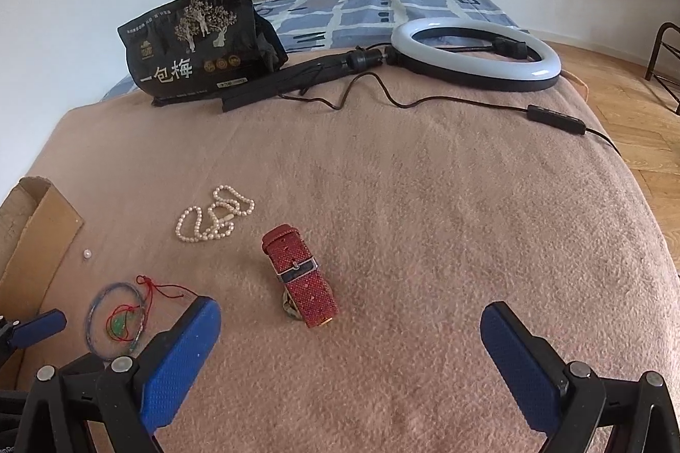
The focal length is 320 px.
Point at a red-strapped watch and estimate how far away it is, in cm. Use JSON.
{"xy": [309, 294], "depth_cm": 14.9}
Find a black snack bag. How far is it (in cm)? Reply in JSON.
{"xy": [204, 43], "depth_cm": 33.6}
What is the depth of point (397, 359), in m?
0.159
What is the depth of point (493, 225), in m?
0.207
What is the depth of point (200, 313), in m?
0.094
